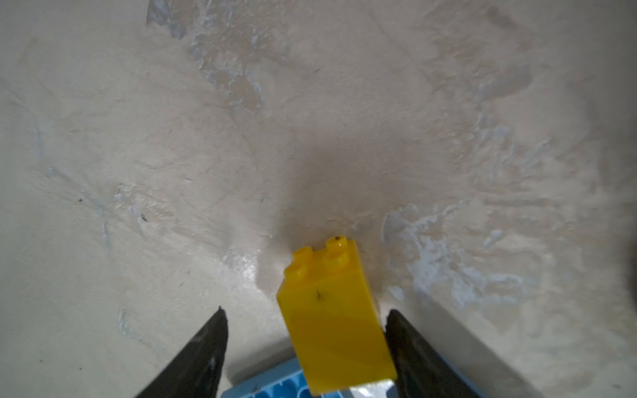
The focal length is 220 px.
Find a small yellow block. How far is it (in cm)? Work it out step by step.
Position in the image: (323, 297)
Edge pixels: (289, 331), (374, 305)
Span in pixels = √((374 − 289)² + (331 − 305)²) = 89 px
Actual span ≈ 3.3 cm
Distance from the camera = focal length × actual span / span in pixels = 220 × 3.3 / 89 = 8.2 cm
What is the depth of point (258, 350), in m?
0.118
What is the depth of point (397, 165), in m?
0.097
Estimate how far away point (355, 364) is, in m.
0.081
